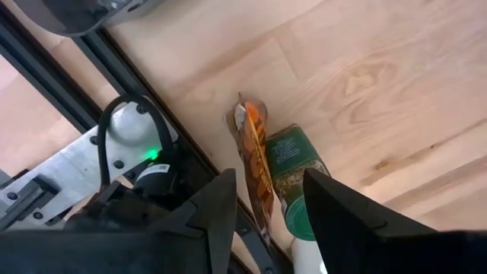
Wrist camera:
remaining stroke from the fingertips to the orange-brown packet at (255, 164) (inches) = 1.7
